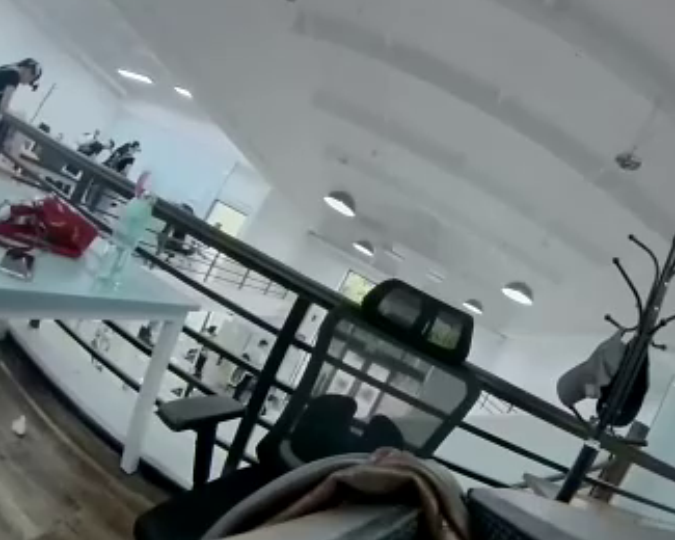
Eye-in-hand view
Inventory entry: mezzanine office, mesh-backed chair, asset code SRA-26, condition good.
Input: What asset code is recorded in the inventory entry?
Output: SRA-26
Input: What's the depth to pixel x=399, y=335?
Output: It's roughly 0.90 m from the lens.
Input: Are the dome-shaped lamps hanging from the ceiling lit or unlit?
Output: The dome-shaped lamps are lit.
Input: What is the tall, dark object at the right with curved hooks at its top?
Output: A coat stand
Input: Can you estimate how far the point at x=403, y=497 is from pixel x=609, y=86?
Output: It comes to 3.10 m.
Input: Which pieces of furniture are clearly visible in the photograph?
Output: A chair, a table and a coat stand
